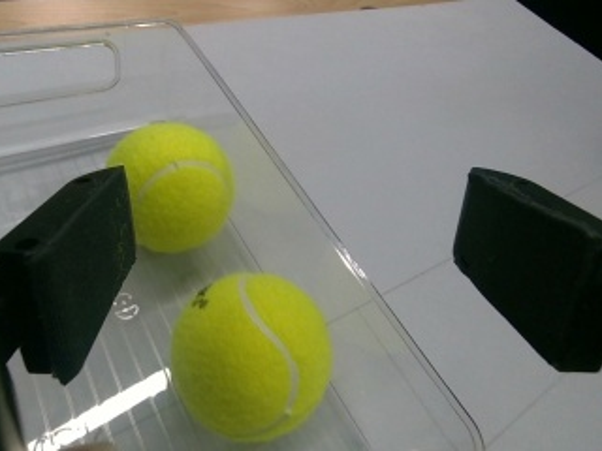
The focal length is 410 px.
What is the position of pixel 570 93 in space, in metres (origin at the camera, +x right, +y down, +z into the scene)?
(0.311, -0.154, 0.496)

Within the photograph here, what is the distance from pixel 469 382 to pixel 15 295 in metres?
0.232

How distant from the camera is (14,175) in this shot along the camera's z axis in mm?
229

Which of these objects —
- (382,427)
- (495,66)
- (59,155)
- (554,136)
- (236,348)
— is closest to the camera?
(236,348)

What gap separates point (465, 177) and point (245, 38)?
9.25 inches

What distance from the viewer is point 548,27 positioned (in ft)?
2.016

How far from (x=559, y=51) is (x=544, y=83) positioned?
114 millimetres

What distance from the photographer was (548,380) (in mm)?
249

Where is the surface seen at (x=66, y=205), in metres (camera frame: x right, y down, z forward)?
(-0.046, -0.004, 0.076)

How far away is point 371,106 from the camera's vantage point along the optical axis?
36.7cm

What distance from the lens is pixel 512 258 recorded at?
0.087m

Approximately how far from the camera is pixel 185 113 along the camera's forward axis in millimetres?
297

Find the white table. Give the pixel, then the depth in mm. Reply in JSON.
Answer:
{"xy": [456, 123], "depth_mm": 389}

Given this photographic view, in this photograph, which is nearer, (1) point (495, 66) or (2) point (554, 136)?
(2) point (554, 136)

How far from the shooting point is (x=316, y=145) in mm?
314

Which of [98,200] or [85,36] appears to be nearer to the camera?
[98,200]

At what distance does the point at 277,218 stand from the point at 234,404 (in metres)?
0.135

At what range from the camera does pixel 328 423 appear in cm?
19.6
